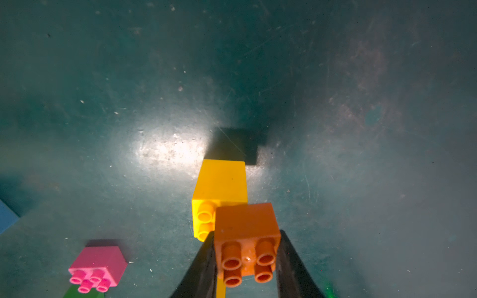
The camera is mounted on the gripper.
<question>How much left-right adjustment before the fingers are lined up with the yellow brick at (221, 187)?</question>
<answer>It's 0.5 in to the left.</answer>
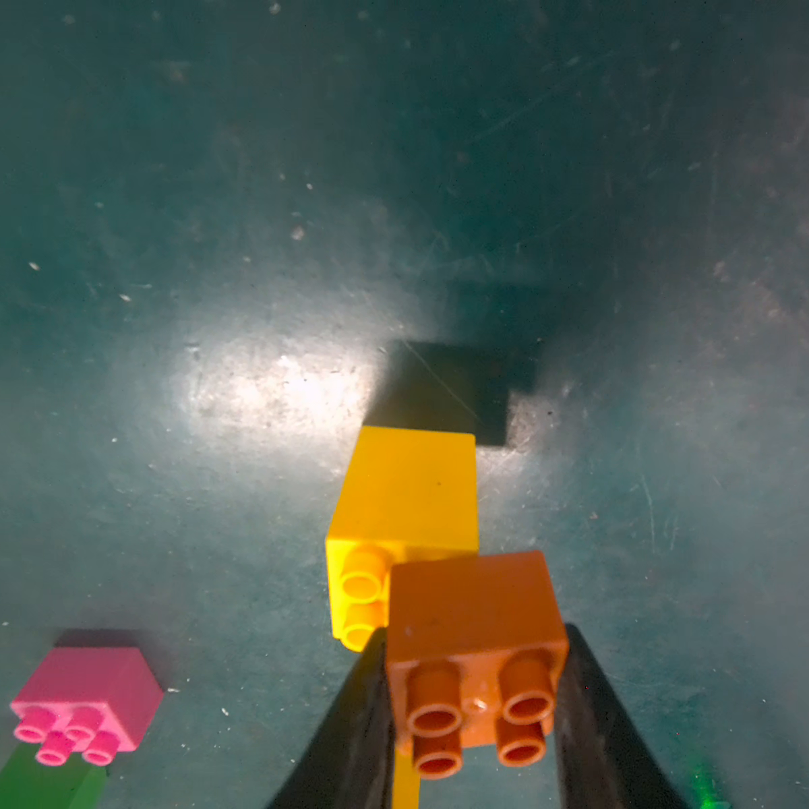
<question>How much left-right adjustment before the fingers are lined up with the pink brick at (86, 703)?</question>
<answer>It's 5.1 in to the left.</answer>
